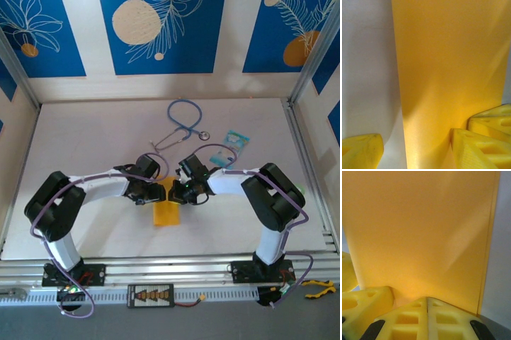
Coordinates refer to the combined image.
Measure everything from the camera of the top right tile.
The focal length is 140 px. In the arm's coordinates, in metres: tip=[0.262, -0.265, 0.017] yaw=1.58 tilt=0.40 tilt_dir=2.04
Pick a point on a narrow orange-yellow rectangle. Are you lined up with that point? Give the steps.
Narrow orange-yellow rectangle: pixel (449, 63)
Where the gripper would land: (413, 135)
Gap right in the image ≈ 0.024 m
Gap up in the image ≈ 0.047 m
Image right, in the arm's axes = (cos(yaw), sin(yaw)) = (cos(1.58), sin(1.58)) = (-0.009, 1.000)
Image up, in the arm's axes = (-sin(yaw), cos(yaw)) = (-1.000, -0.009)
Move = gap right × image right + gap up × image up = 0.024 × (-0.009, 1.000) + 0.047 × (-1.000, -0.009) = (-0.047, 0.024) m
Goal = tip + move = (0.262, -0.265) + (-0.047, 0.024) = (0.215, -0.241) m
Distance to move = √((-0.047)² + 0.024²) = 0.053 m
Lined up (within 0.02 m)? 0.053 ≥ 0.02, so no
